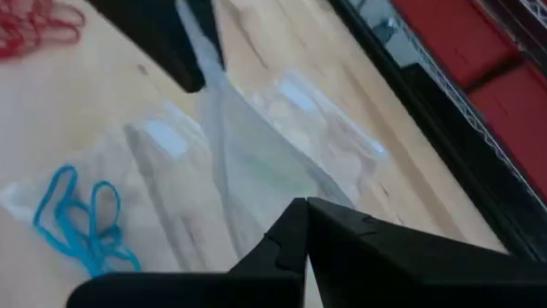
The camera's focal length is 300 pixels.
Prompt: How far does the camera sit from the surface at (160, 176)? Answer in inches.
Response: 10.4 inches

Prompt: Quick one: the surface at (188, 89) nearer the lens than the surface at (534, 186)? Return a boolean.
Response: True

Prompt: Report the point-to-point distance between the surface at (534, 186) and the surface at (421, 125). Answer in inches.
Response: 35.7 inches

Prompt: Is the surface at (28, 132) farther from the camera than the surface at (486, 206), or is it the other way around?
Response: The surface at (486, 206)

